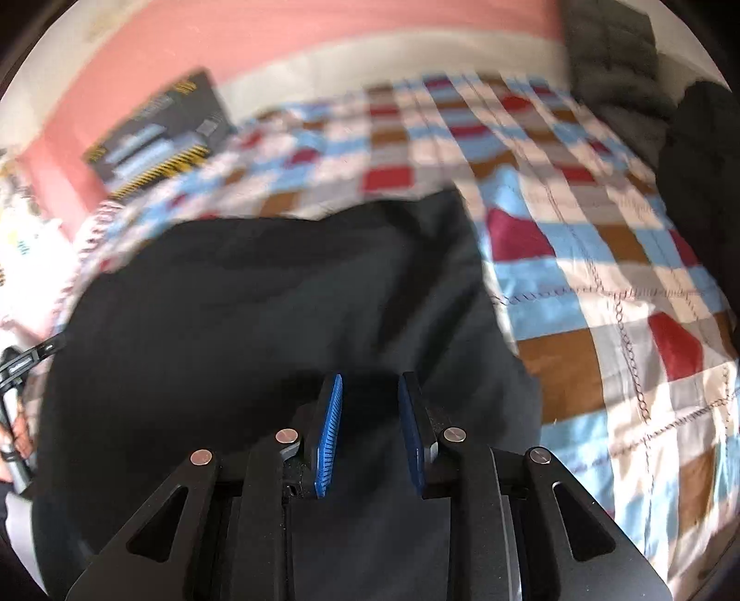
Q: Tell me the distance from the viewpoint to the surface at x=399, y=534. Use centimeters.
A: 9.8 centimeters
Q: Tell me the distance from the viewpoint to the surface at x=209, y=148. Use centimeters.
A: 53.4 centimeters
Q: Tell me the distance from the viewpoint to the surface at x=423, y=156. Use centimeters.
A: 38.6 centimeters
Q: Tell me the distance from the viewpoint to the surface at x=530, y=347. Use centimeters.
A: 19.4 centimeters
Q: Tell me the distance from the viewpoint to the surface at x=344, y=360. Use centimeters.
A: 13.8 centimeters
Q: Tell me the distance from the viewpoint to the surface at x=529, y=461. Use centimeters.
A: 6.1 centimeters
